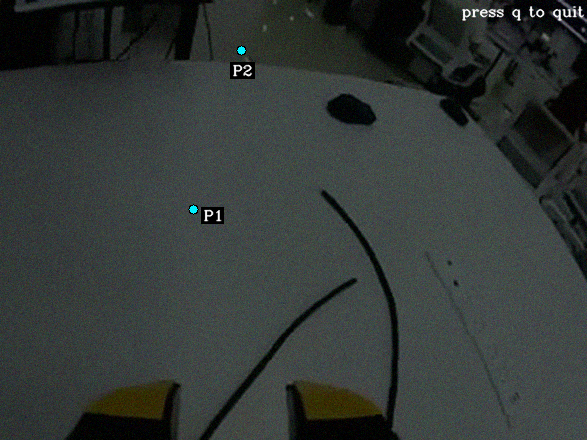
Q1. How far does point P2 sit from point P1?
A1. 199 cm

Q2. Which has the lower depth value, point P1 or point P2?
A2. Point P1

